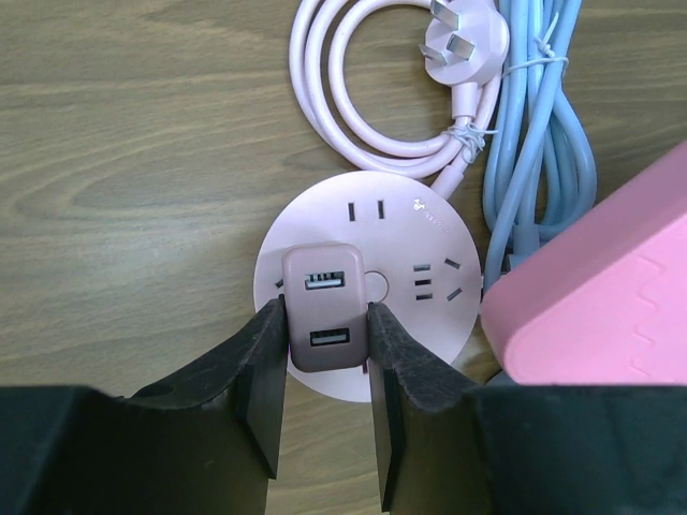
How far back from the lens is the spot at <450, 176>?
0.202 m.

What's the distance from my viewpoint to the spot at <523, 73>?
Estimated at 0.193 m.

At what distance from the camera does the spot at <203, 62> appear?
Roughly 0.191 m from the viewpoint.

